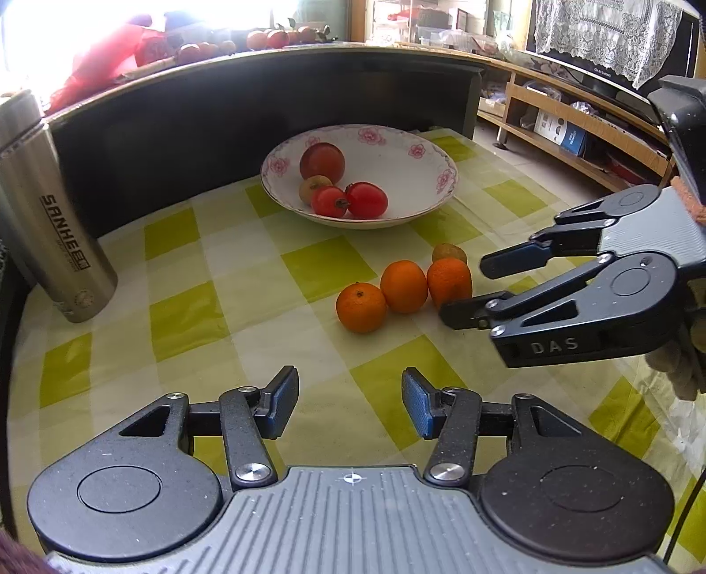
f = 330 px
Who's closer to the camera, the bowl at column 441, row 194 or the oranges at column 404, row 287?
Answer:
The oranges
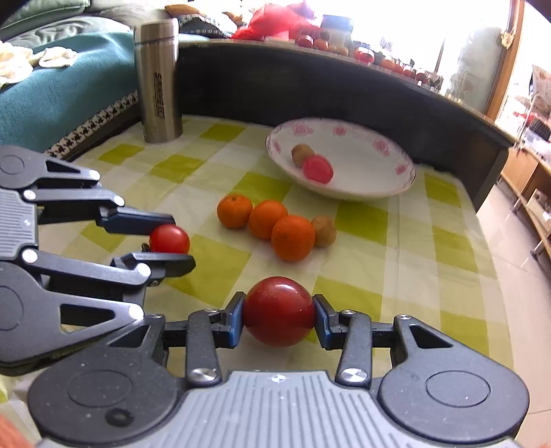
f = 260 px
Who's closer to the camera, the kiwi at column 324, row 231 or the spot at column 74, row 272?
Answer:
The spot at column 74, row 272
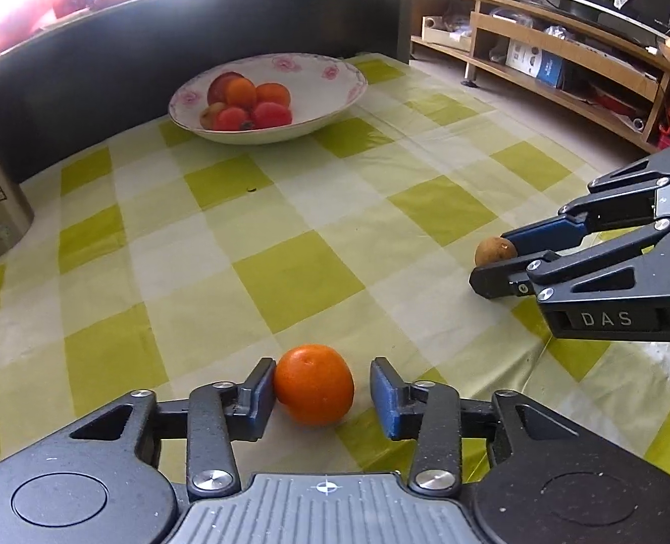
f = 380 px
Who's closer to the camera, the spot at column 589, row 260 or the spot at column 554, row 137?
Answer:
The spot at column 589, row 260
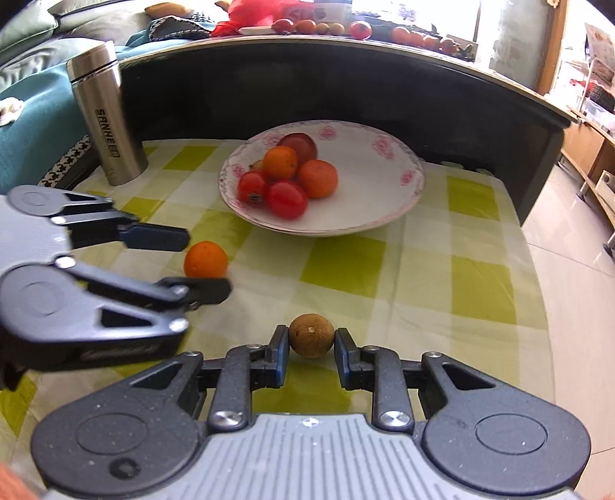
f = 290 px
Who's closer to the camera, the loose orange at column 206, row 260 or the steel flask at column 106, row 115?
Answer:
The loose orange
